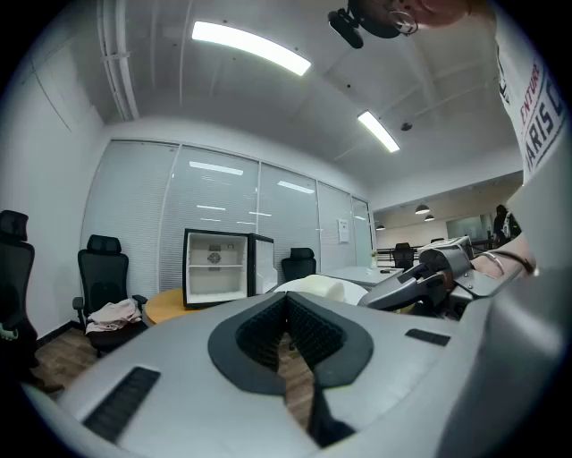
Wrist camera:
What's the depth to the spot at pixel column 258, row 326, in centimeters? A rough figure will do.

7 cm

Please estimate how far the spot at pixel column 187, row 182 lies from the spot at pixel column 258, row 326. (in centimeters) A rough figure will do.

168 cm

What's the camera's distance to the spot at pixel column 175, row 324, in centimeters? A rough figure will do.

5 cm

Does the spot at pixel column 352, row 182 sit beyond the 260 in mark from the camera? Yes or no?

No

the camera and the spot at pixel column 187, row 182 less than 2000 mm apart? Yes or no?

Yes

